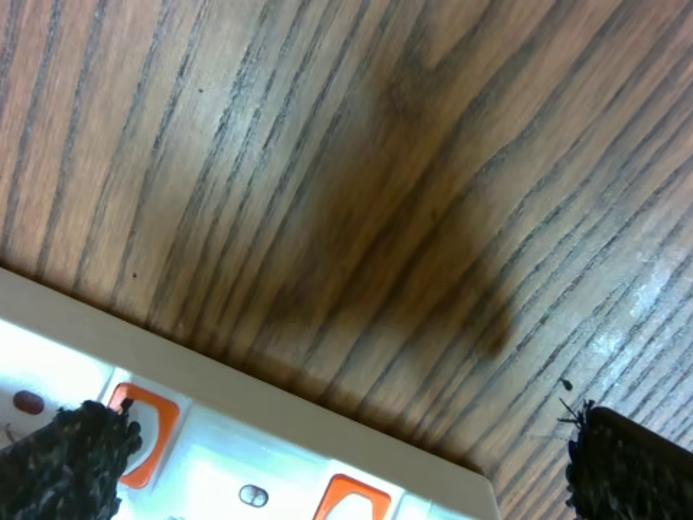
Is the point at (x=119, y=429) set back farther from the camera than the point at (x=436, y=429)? Nope.
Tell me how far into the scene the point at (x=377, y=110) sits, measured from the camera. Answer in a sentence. It's roughly 102 millimeters from the lens.
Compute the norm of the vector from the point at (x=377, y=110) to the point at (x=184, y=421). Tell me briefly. Approximately 82 millimeters.
